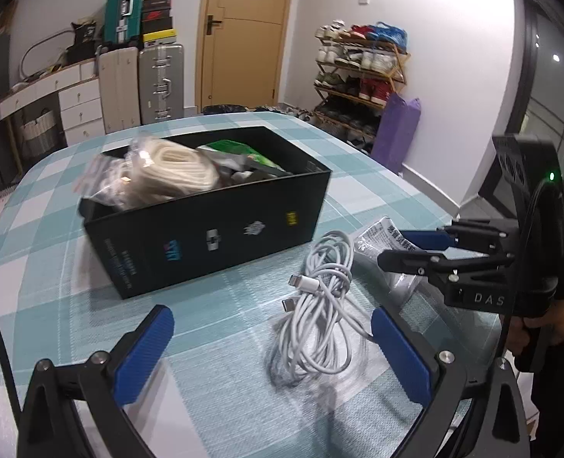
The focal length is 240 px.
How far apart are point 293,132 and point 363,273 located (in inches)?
15.03

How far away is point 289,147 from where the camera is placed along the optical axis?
0.21 m

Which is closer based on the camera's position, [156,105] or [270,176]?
[270,176]

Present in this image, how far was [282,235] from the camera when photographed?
0.635 feet

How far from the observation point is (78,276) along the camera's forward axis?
0.14 metres

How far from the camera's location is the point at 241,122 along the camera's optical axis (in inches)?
19.59

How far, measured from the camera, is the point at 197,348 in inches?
5.09

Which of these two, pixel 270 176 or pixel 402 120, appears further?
pixel 402 120

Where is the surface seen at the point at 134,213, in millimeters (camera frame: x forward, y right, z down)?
(112, -81, -9)

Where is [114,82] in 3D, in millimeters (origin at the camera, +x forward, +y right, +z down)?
(1115, -1163, -1062)

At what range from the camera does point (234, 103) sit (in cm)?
221.3

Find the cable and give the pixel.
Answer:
(321, 313)

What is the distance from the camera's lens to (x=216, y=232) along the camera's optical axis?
0.505ft

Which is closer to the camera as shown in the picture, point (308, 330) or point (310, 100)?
point (308, 330)

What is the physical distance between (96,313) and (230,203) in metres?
0.13

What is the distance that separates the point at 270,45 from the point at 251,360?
269.6cm

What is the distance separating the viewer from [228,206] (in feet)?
0.48

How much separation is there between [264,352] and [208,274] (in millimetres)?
75
